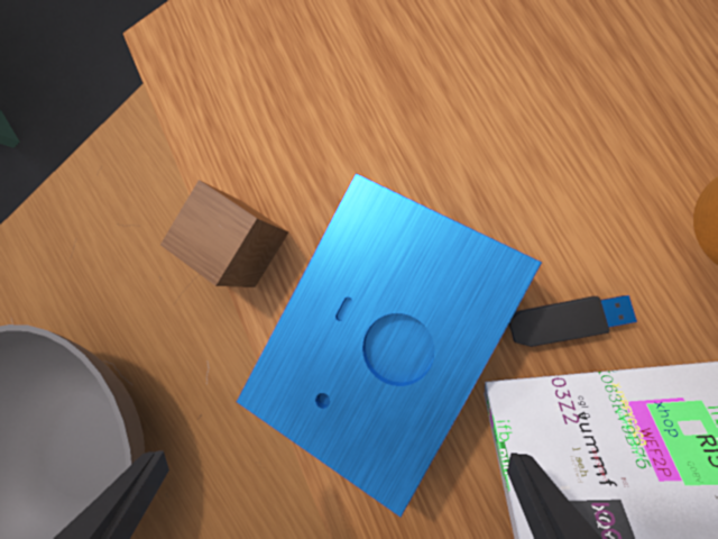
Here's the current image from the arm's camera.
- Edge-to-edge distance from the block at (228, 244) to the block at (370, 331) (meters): 0.031
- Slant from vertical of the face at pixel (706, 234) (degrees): 5
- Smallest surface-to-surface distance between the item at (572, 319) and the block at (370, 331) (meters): 0.005
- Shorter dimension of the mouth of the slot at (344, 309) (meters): 0.004
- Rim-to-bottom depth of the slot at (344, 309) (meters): 0.003
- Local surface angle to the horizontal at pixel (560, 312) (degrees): 0
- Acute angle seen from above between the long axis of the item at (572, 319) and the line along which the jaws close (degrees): 12
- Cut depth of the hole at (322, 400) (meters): 0.005
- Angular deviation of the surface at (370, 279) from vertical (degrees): 90
